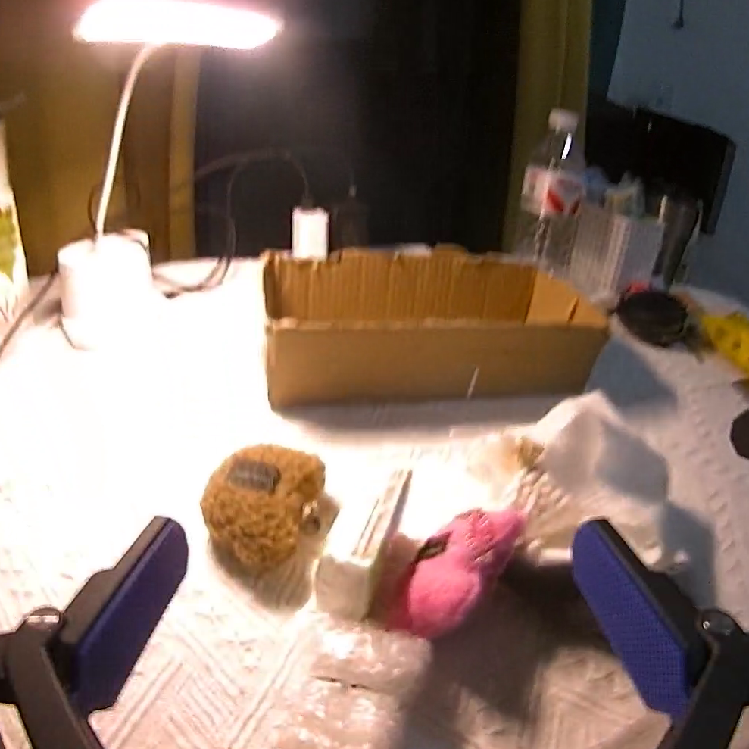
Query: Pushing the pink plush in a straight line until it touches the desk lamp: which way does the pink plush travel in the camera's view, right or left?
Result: left
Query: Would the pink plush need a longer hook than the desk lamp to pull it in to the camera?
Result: no
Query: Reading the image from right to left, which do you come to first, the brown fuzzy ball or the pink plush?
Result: the pink plush
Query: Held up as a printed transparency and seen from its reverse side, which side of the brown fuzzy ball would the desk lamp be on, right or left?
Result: right
